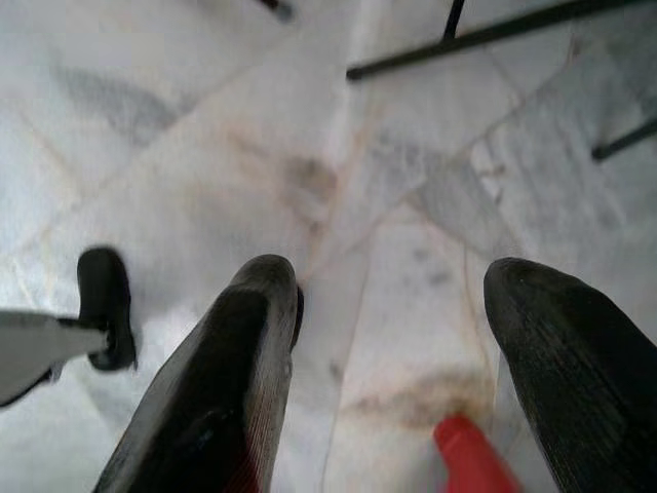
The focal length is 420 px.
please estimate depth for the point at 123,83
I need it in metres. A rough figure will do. Approximately 0.63 m.
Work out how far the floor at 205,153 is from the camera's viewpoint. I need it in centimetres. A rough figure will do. Approximately 65 cm.
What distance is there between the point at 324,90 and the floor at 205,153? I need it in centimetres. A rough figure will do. Approximately 21 cm.
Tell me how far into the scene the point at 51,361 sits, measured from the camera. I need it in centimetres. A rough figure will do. Approximately 46 cm.
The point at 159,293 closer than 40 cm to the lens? Nope.
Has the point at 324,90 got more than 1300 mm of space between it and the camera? Nope.
